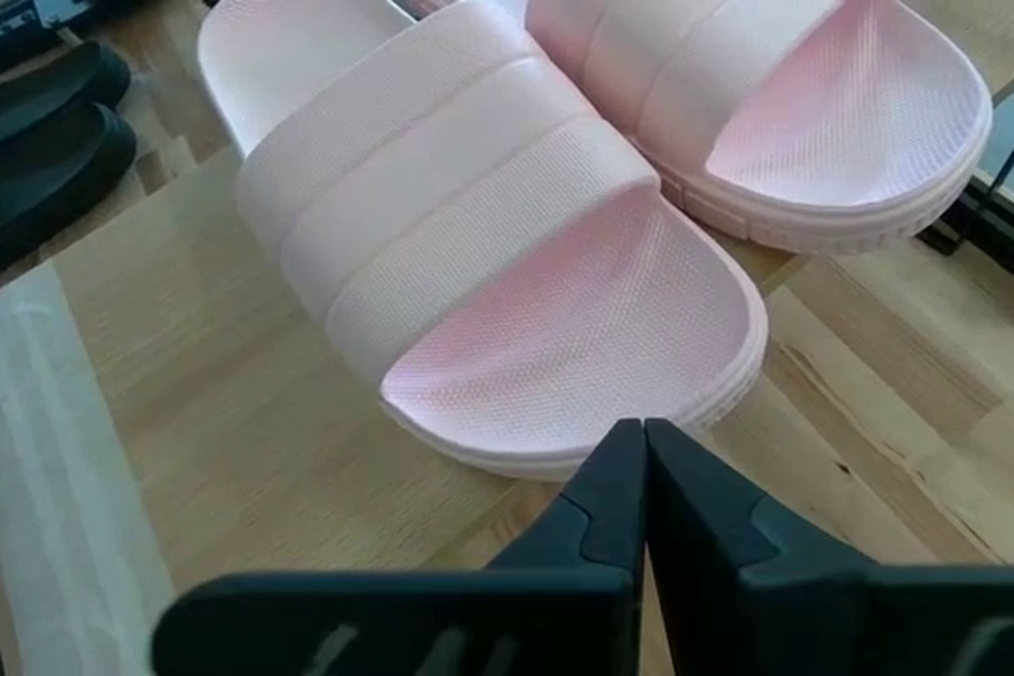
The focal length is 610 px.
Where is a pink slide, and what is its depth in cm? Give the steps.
Pixel: (537, 310)
Edge pixels: (328, 334), (590, 105)
Size in pixels = sqrt((590 - 328)**2 + (334 - 105)**2) = 348 px
True size ~ 9.0 cm
Depth = focal length * true size / size in pixels = 610 * 9.0 / 348 = 15.8 cm
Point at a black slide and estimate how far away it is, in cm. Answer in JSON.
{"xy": [49, 171], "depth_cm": 45.4}
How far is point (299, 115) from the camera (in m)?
0.155
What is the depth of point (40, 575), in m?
0.180
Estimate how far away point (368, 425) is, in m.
0.188
